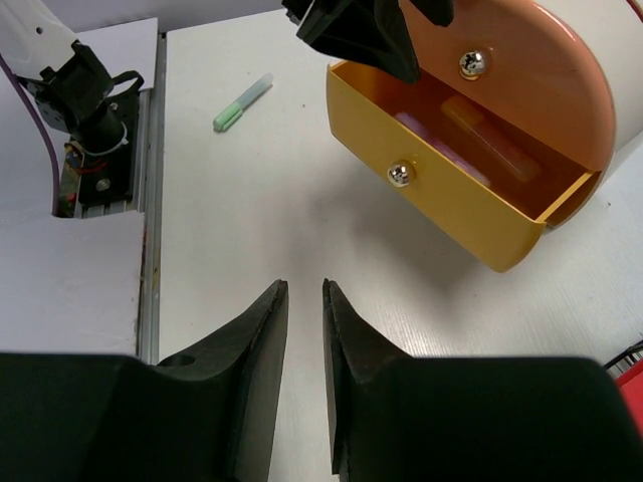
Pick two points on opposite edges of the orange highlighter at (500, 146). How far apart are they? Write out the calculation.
Actual size ≈ 11.4 cm
Edge pixels: (447, 99), (534, 177)
Size in the image = √((534 - 447)² + (177 - 99)²) = 117 px
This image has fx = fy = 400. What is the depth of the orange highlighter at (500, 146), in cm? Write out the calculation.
Distance = focal length · actual size / size in the image = 400 · 11.4 / 117 = 39.0 cm
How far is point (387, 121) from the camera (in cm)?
31.7
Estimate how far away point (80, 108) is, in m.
0.456
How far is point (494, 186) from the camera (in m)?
0.358
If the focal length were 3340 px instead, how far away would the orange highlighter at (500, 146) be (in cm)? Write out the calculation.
Distance = focal length · actual size / size in the image = 3340 · 11.4 / 117 = 325.4 cm
